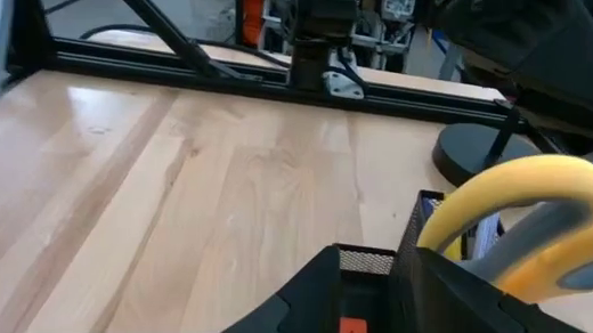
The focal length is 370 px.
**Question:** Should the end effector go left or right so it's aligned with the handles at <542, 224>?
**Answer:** right

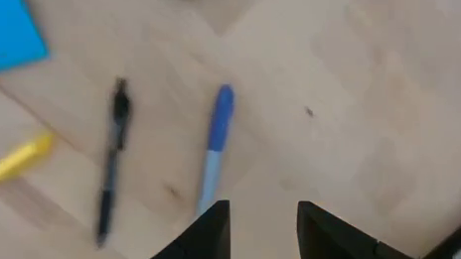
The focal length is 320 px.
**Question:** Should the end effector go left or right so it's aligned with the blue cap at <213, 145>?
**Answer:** left

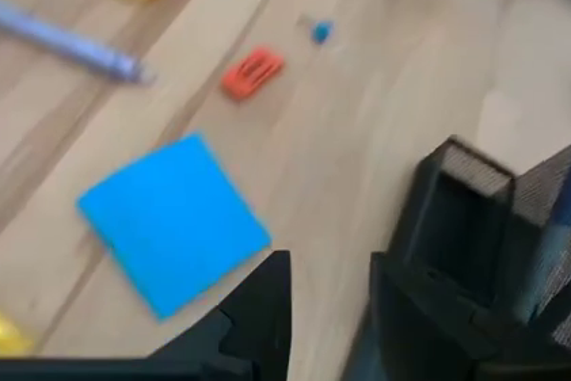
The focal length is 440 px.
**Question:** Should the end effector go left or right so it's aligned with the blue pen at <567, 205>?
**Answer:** right

